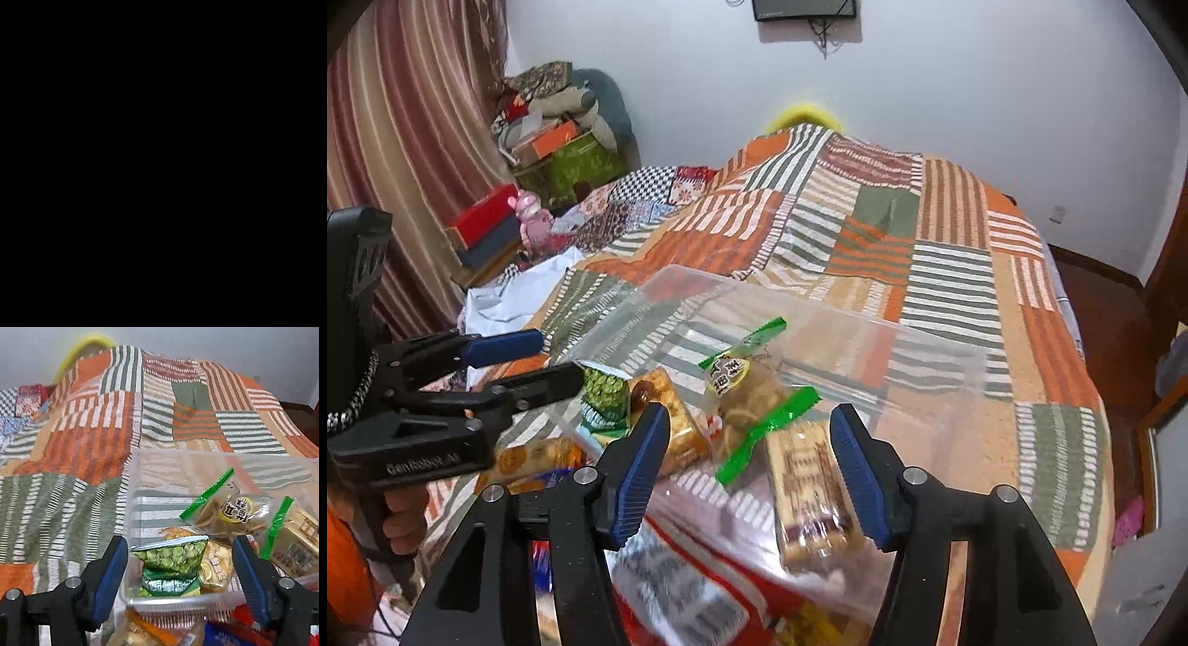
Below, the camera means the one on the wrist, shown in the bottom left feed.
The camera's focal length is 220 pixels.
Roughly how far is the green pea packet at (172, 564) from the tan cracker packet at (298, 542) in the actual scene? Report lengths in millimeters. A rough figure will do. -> 127
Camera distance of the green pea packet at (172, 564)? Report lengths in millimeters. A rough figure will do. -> 156
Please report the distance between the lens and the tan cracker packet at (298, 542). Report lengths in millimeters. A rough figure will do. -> 177
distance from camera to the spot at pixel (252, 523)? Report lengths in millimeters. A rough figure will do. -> 196
